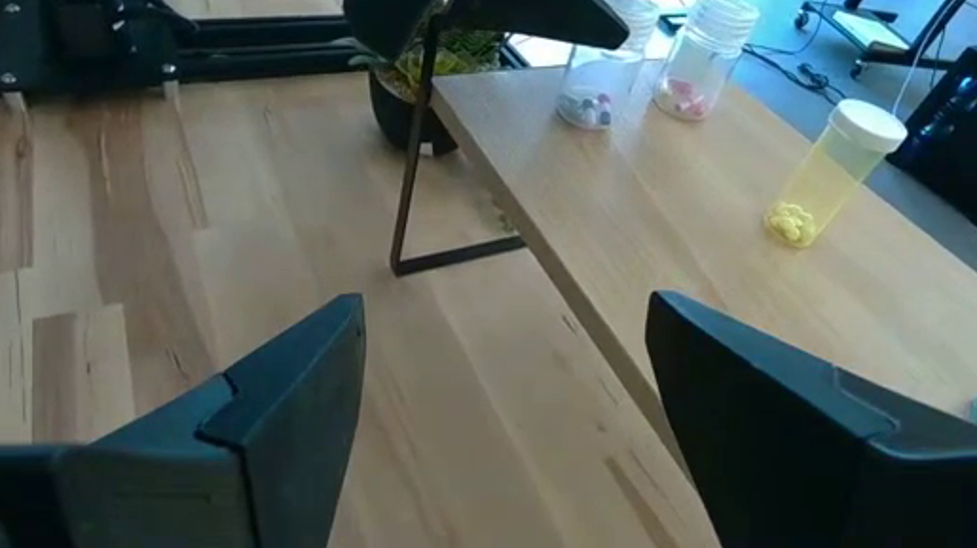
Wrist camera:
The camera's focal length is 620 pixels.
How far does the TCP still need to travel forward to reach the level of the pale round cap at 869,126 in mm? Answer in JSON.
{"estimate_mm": 131}

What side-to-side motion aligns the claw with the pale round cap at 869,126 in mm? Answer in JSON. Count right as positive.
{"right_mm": 143}

